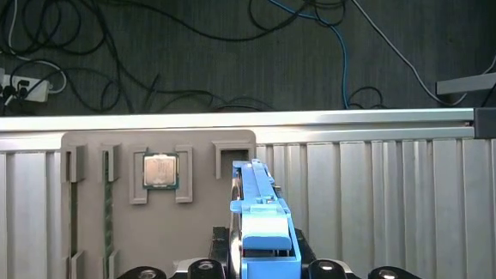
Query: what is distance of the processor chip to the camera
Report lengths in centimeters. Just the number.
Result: 35.6
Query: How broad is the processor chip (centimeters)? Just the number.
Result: 3.5
